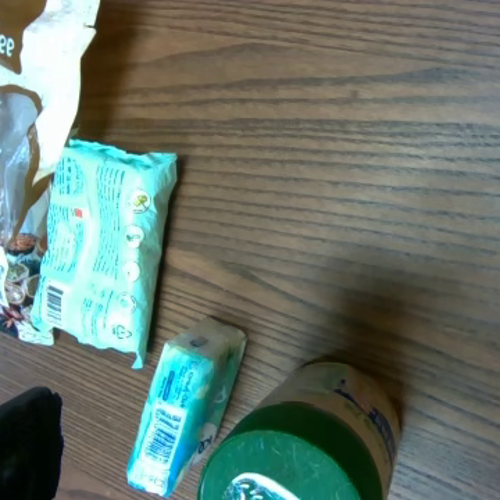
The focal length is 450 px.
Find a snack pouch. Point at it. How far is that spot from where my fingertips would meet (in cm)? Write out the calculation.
Where the fingertips would meet: at (297, 413), depth ≈ 9.5 cm
Snack pouch: at (113, 185), depth ≈ 23.6 cm
Forward = object depth − fingertip depth = 23.6 − 9.5 = 14.1 cm
Right of the fingertips ≈ -9.7 cm
Down from the fingertips ≈ -6.8 cm
Total distance = √(forward² + right² + down²) = √(14.1² + (-9.7)² + (-6.8)²) = 18.4 cm
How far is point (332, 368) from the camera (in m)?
0.217
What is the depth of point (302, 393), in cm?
18.6
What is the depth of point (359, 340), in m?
0.229
